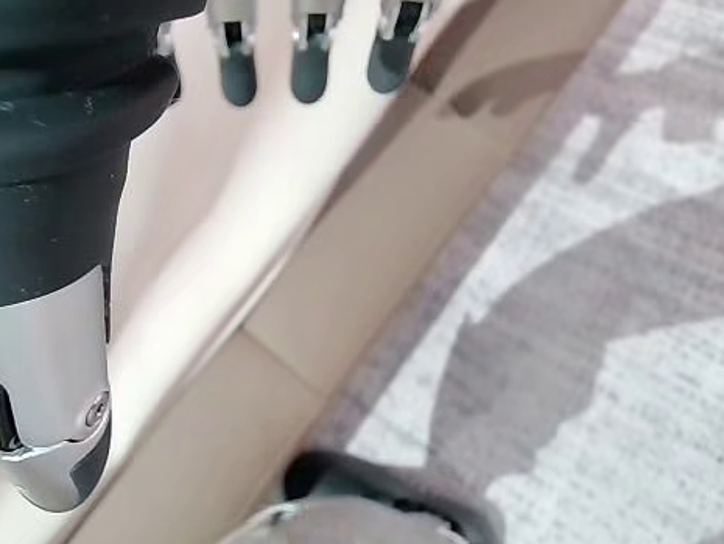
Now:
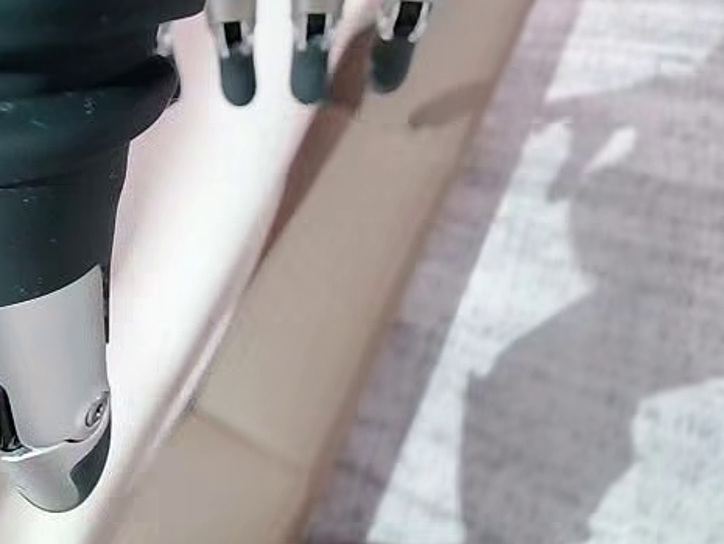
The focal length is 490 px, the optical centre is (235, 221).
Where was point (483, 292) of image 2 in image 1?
[493, 266]
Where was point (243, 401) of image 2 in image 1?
[283, 331]
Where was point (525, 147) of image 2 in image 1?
[568, 138]
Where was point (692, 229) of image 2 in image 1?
[698, 246]
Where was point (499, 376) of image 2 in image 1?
[488, 341]
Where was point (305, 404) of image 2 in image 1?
[333, 342]
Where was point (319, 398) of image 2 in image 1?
[345, 339]
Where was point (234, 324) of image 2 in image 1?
[285, 268]
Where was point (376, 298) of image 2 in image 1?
[408, 266]
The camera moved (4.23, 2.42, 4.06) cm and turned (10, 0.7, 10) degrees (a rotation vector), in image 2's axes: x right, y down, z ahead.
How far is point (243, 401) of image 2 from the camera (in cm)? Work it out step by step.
Match in image 1: (283, 331)
Lens distortion: small
With the camera's turn undone = (283, 331) rotated by (-10, -0.7, -10) degrees = (307, 414)
Parallax in x = 307 - 243 = 64 px
Pixels from centre = 307 - 235 = 72 px
Depth = (focal length * move right - pixels from centre * move ahead) / parallax = (490 * 4.23 - 72 * 4.06) / 64 = (2072.7 - 292.32) / 64 = 1780.38 / 64 = 27.8 cm
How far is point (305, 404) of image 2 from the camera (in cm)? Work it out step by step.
Match in image 1: (333, 342)
Lens distortion: small
With the camera's turn undone = (333, 342) rotated by (-10, -0.7, -10) degrees = (361, 417)
Parallax in x = 361 - 305 = 56 px
Pixels from centre = 361 - 235 = 126 px
Depth = (focal length * move right - pixels from centre * move ahead) / parallax = (490 * 4.23 - 126 * 4.06) / 56 = (2072.7 - 511.56) / 56 = 1561.14 / 56 = 27.9 cm
